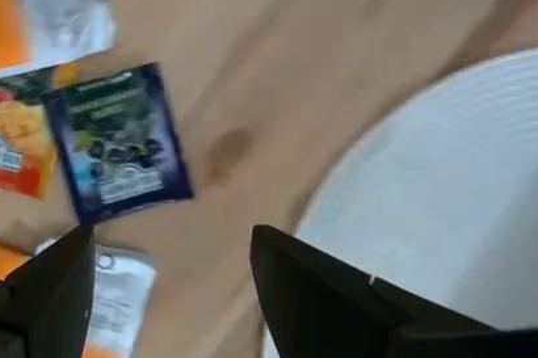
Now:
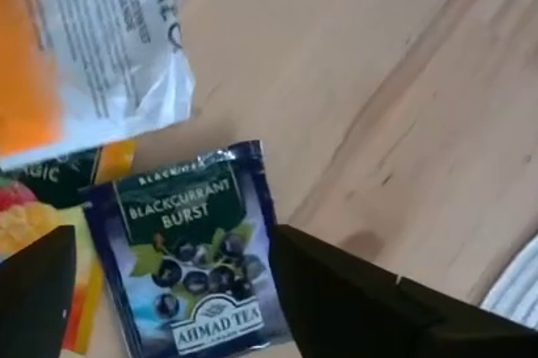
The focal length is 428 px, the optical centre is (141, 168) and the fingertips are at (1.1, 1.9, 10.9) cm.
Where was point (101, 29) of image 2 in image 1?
out of view
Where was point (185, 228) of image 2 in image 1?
[109, 120]
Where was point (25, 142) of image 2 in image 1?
[6, 62]
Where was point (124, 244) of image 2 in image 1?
[70, 130]
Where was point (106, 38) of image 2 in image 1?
out of view
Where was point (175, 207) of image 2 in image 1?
[102, 106]
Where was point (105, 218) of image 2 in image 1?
[58, 112]
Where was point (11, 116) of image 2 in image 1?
out of view
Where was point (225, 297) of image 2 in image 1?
[134, 166]
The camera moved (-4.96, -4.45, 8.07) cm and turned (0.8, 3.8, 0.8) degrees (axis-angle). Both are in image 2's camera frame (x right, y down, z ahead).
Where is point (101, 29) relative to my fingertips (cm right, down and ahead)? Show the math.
Same point in image 1: out of view, so can't triangulate
Estimated depth ≈ 14.7 cm
Right of the camera = (x - centre x) * depth / focal length = (101 - 141) * 14.7 / 428 = -1.4 cm
Down from the camera = (y - centre y) * depth / focal length = (29 - 168) * 14.7 / 428 = -4.8 cm
Offset = (right, down, depth) - fingertips = (-1.4, -4.8, 14.7) - (1.1, 1.9, 10.9) = (-2.5, -6.7, 3.8) cm
Between the fingers? no
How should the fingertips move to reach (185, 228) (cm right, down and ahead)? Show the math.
Same point in image 1: (109, 120)
Lens distortion: small
Corrected for the turn = (109, 120) rotated by (-0.8, -3.8, -0.8) degrees = (80, 126)
Disparity in x = 80 - 185 = -105 px
Pixels from centre = 80 - 141 = -61 px
Depth = (focal length * move right - pixels from centre * move ahead) / disparity = (428 * (-4.96) - (-61) * 8.07) / (-105) = (-2122.88 - (-492.27)) / (-105) = -1630.61 / (-105) = 15.5 cm
Right of the camera = (x - centre x) * depth / focal length = (185 - 141) * 15.5 / 428 = 1.6 cm
Down from the camera = (y - centre y) * depth / focal length = (228 - 168) * 15.5 / 428 = 2.2 cm
Offset = (right, down, depth) - fingertips = (1.6, 2.2, 15.5) - (1.1, 1.9, 10.9) = (0.5, 0.3, 4.6) cm
Between the fingers? no
